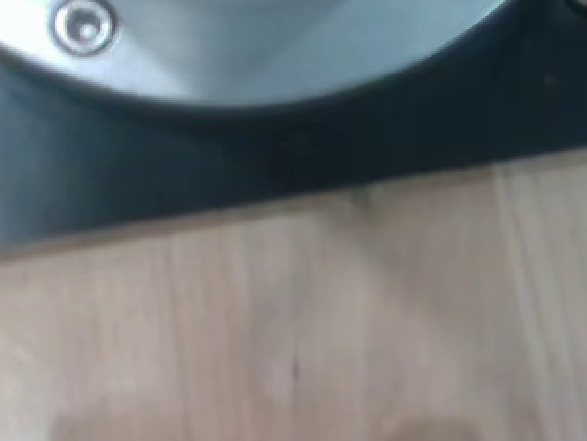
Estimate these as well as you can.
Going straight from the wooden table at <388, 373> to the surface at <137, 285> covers 40 mm.
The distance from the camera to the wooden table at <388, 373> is 181 mm.
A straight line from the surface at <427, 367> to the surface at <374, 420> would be 11 mm long.
